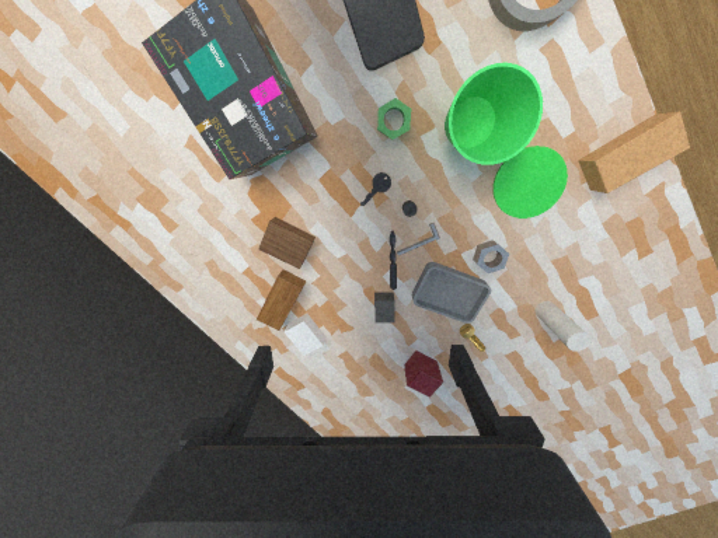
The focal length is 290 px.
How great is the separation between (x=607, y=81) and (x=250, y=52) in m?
0.40

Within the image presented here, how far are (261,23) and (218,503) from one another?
0.43 m

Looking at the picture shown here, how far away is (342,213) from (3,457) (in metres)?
0.48

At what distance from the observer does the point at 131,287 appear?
56.3cm

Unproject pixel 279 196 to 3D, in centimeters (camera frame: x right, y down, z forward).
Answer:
(-11.1, -10.1, 40.8)

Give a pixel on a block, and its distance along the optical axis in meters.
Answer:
(384, 307), 0.433 meters

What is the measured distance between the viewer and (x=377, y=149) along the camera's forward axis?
1.237 ft

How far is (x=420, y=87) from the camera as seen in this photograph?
0.35 m

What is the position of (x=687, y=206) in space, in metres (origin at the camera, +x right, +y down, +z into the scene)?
(0.432, -0.082, 0.383)

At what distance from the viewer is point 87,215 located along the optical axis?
0.43m

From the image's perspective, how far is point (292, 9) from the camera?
0.33 m

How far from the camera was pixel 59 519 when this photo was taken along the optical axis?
33.5 cm

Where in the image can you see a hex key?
[422, 243]

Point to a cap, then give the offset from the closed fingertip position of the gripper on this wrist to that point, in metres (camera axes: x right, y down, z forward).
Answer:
(410, 208), offset (0.067, -0.128, 0.226)

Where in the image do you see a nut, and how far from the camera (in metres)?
(405, 114), 0.342 metres

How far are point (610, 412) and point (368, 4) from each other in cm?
73.1

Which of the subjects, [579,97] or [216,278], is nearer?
[579,97]

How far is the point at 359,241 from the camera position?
42.6cm

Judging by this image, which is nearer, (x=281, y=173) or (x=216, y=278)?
(x=281, y=173)

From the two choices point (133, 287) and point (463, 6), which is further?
point (133, 287)

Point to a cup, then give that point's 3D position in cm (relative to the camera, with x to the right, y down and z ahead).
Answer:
[495,114], at (16.3, -18.5, 34.9)

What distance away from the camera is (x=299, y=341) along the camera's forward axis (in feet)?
1.54
